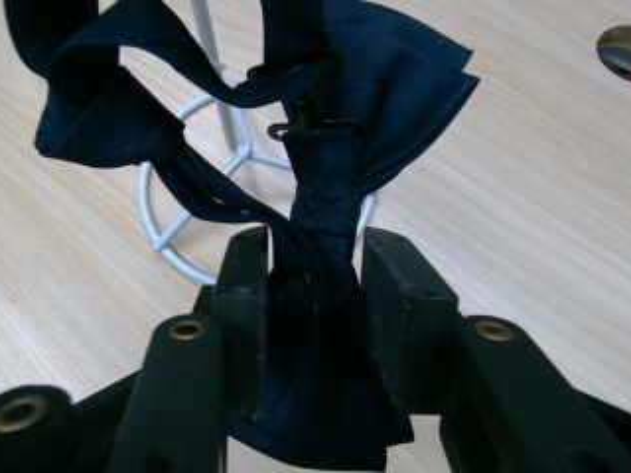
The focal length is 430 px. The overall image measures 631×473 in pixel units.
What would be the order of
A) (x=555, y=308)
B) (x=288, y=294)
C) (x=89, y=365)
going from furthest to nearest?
1. (x=555, y=308)
2. (x=89, y=365)
3. (x=288, y=294)

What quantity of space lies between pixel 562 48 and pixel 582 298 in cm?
16.9

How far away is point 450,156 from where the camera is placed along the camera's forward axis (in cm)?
26.0

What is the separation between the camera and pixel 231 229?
238mm

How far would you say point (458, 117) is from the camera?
0.27 m

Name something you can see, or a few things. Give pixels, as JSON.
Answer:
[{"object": "dark navy bow tie", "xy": [306, 178]}]

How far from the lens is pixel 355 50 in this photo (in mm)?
92

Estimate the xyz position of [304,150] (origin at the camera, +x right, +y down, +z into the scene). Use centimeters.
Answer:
(-0.2, -1.8, 9.0)

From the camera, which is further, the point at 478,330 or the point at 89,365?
the point at 89,365

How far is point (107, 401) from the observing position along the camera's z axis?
6.2 centimetres

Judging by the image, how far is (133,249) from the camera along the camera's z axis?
0.23 meters

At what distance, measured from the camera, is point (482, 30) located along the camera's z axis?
0.977 feet

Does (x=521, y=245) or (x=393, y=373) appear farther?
(x=521, y=245)

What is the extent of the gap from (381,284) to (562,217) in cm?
20.3

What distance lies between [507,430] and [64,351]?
0.22m

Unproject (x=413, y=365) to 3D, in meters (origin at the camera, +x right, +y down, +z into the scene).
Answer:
(0.017, 0.023, 0.077)

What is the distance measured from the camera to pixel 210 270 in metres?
0.23

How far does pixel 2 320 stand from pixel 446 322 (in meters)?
0.24
